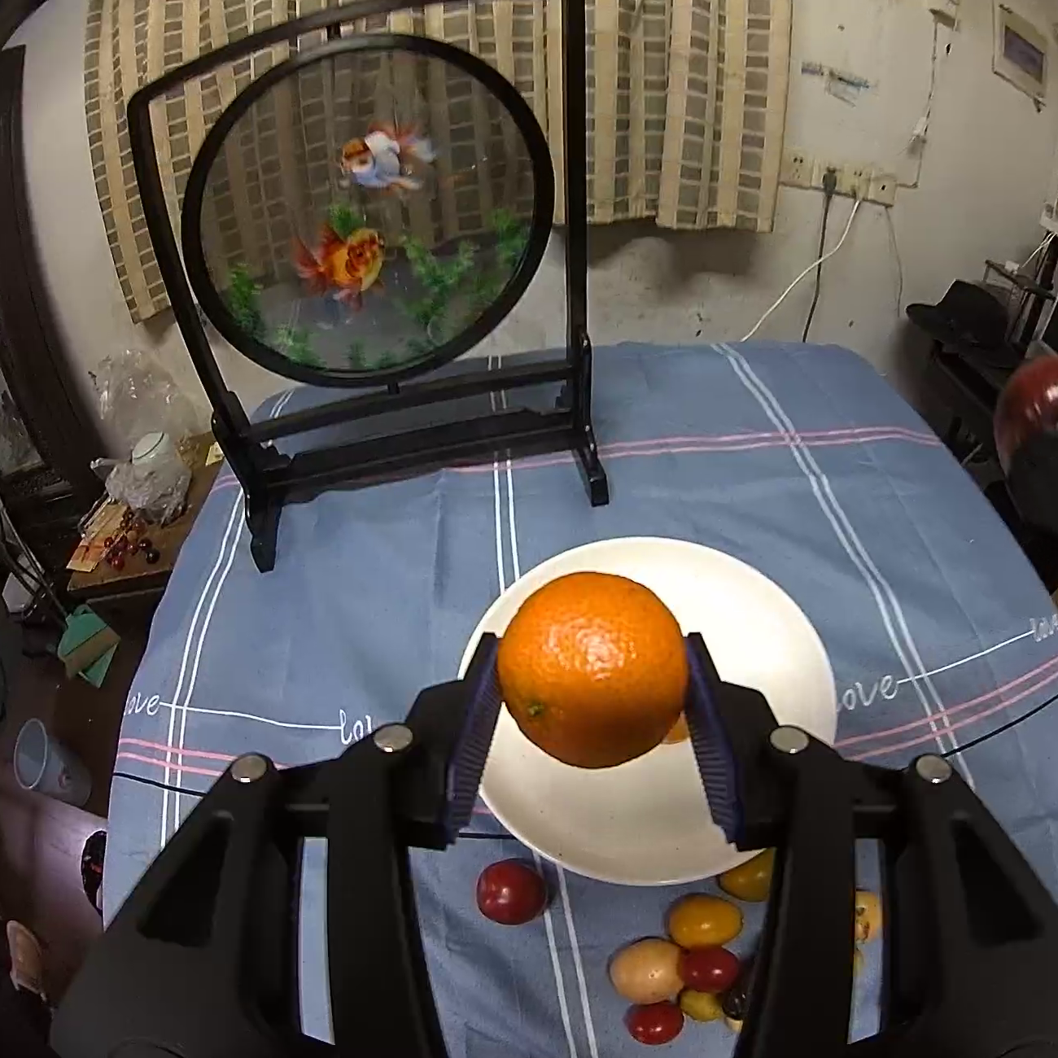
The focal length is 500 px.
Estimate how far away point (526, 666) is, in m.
0.10
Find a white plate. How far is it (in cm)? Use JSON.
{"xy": [631, 824], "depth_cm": 26.9}
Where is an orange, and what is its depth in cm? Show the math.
Location: (591, 652)
Opposite edges: (498, 670), (687, 670)
Span in pixels = 687 - 498 = 189 px
Actual span ≈ 4.0 cm
Distance = focal length × actual span / span in pixels = 500 × 4.0 / 189 = 10.6 cm
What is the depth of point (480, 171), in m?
0.30
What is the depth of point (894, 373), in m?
1.27
